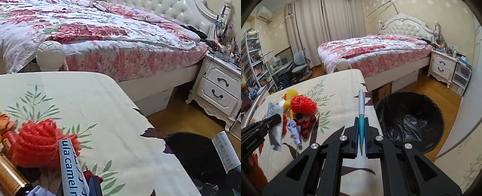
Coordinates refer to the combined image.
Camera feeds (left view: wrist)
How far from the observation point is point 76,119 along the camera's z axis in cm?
31.2

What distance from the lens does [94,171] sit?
9.22 inches

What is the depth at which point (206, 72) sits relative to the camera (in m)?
1.845

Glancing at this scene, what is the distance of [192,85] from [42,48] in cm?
179.2

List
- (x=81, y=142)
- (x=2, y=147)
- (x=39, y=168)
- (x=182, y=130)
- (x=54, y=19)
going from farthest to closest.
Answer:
1. (x=182, y=130)
2. (x=54, y=19)
3. (x=81, y=142)
4. (x=2, y=147)
5. (x=39, y=168)

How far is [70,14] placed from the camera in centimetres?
120.4

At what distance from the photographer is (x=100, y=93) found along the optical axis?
407 millimetres

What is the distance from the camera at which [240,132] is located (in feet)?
5.756

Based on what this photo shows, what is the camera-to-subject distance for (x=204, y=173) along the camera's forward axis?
0.508 meters

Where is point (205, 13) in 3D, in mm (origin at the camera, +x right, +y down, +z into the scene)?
(975, -962, 2033)

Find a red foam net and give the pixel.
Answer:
[39, 144]

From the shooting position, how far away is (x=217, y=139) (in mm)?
213

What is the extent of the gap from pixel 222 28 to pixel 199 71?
585 mm

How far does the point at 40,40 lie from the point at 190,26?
6.002 feet

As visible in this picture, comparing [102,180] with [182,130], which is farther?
[182,130]

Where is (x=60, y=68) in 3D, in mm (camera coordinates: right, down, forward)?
(-195, -103, 663)

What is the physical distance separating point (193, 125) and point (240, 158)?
0.521m

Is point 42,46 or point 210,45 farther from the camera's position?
point 210,45
